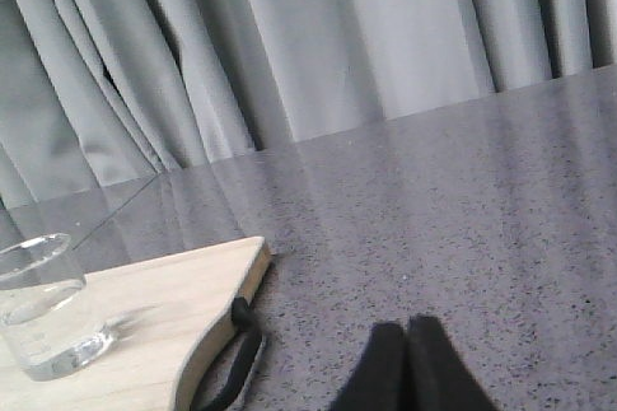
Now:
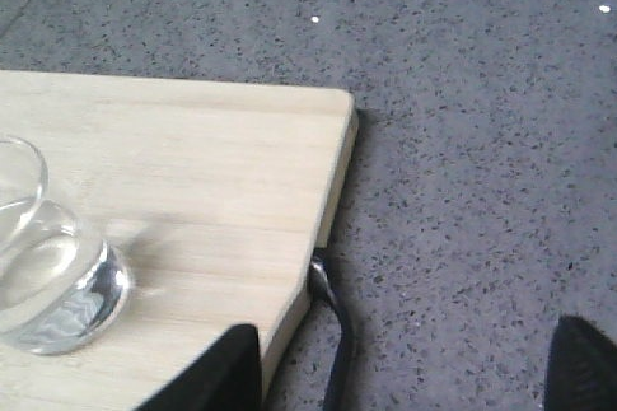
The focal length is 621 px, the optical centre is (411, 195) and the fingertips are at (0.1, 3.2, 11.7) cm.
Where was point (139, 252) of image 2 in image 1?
[123, 325]
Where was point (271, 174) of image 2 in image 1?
[209, 277]
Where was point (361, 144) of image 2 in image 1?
[275, 265]
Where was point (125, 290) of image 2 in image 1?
[109, 341]
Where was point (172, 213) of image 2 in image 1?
[148, 305]
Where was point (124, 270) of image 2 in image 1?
[110, 334]
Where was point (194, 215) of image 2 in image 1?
[160, 303]
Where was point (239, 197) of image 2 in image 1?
[189, 290]
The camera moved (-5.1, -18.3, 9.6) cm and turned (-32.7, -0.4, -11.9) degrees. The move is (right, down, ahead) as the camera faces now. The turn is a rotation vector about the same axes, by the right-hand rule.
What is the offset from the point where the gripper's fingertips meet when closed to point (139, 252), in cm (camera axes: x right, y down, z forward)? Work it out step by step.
In image 1: (123, 325)
Lens distortion: small
With the camera's turn undone = (123, 325) rotated by (32.7, 0.4, 11.9) degrees = (124, -109)
Parallax in y = -109 − 252 = -361 px
Pixels from centre = -109 − 195 = -304 px
Depth = (focal length × move down − pixels from centre × move ahead) ÷ parallax = (621 × (-18.3) − (-304) × 9.6) ÷ (-361) = (-11364.3 − (-2918.4)) ÷ (-361) = -8445.9 ÷ (-361) = 23.4 cm
Right of the camera = (x − centre x) × depth ÷ focal length = (139 − 411) × 23.4 ÷ 621 = -10.2 cm
Down from the camera = (y − centre y) × depth ÷ focal length = (252 − 195) × 23.4 ÷ 621 = 2.1 cm
Offset = (right, down, depth) − fingertips = (-10.2, 2.1, 23.4) − (0.1, 3.2, 11.7) = (-10.3, -1.1, 11.7) cm
Between the fingers? no
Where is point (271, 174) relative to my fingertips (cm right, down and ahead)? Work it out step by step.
In image 1: (209, 277)
Lens distortion: small
With the camera's turn undone = (209, 277) rotated by (32.7, 0.4, 11.9) degrees = (217, -145)
Parallax in y = -145 − 174 = -319 px
Pixels from centre = -145 − 195 = -340 px
Depth = (focal length × move down − pixels from centre × move ahead) ÷ parallax = (621 × (-18.3) − (-340) × 9.6) ÷ (-319) = (-11364.3 − (-3264)) ÷ (-319) = -8100.3 ÷ (-319) = 25.4 cm
Right of the camera = (x − centre x) × depth ÷ focal length = (271 − 411) × 25.4 ÷ 621 = -5.7 cm
Down from the camera = (y − centre y) × depth ÷ focal length = (174 − 195) × 25.4 ÷ 621 = -0.9 cm
Offset = (right, down, depth) − fingertips = (-5.7, -0.9, 25.4) − (0.1, 3.2, 11.7) = (-5.8, -4.1, 13.7) cm
Between the fingers? no
